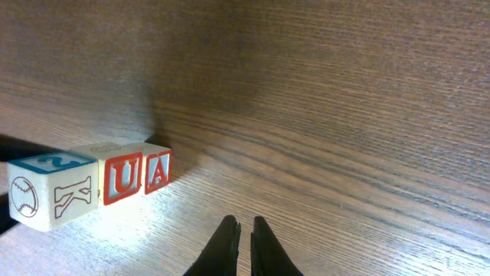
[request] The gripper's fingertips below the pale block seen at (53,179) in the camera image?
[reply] yes
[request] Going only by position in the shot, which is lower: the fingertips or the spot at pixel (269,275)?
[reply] the spot at pixel (269,275)
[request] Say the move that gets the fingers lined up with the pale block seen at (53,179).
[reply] left 9.1 cm / up 0.3 cm
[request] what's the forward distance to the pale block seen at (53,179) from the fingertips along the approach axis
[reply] 2.7 cm
